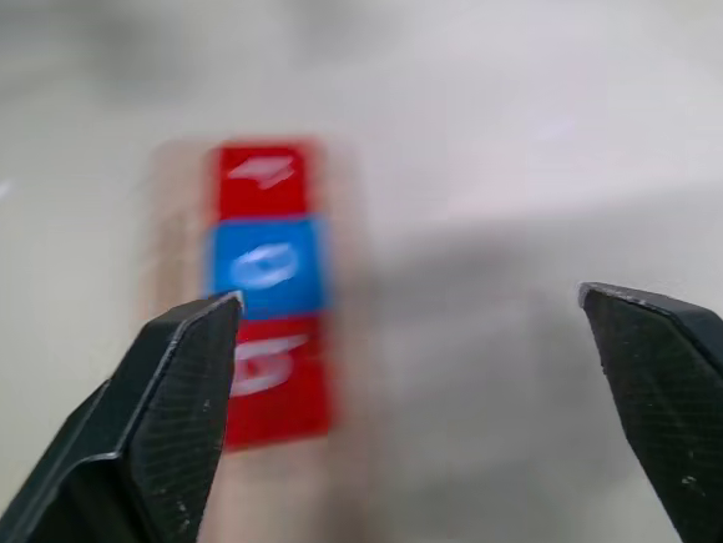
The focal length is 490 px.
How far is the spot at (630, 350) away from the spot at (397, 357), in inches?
~2.3 inches

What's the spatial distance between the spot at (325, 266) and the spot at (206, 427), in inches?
~2.8 inches

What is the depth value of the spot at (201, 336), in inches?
~3.1 inches

